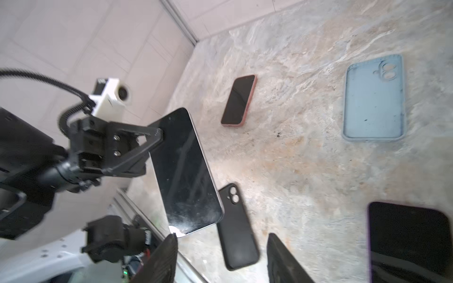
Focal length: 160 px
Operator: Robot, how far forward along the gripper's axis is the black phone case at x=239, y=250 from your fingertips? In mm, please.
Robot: 134 millimeters
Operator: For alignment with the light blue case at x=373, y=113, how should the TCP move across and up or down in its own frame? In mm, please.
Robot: 261 millimeters to the right, 24 millimeters up
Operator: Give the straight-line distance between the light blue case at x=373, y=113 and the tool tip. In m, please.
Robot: 0.328 meters
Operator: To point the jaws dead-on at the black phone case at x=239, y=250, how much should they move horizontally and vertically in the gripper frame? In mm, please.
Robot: 45 millimeters to the right, 210 millimeters down
